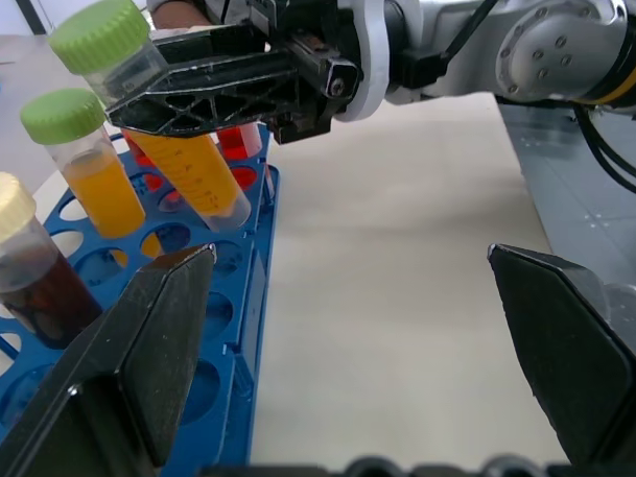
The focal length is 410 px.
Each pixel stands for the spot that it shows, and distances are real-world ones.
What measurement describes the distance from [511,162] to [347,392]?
0.225 metres

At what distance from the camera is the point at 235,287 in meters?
0.193

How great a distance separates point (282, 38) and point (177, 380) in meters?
0.137

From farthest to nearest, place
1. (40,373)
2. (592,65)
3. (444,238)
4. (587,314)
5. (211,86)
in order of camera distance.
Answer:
(444,238), (592,65), (40,373), (211,86), (587,314)

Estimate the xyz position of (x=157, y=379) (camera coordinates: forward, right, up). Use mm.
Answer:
(68, -27, -23)

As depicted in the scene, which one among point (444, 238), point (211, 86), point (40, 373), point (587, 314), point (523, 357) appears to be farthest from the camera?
point (444, 238)

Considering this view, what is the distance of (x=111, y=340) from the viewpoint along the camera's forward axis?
0.062 meters

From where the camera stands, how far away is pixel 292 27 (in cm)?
16.0

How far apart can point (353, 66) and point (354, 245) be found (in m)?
0.138

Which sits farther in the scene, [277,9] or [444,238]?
[444,238]

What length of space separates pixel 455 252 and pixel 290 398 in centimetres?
13.4

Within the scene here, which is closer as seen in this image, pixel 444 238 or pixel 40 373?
pixel 40 373

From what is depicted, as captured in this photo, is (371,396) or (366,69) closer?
(366,69)

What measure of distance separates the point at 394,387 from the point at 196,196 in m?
0.134

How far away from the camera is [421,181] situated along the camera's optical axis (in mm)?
310

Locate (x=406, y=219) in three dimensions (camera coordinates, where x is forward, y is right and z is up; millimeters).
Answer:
(281, 60, 13)

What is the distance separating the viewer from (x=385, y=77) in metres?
0.167

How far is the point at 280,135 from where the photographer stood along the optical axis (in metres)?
0.189

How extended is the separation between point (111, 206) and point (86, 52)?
0.095 metres

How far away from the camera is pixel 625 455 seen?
0.061m

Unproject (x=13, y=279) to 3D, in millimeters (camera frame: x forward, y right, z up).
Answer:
(146, -109, -15)

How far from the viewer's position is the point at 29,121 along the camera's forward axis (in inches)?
6.90

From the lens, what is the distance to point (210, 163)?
0.193 metres
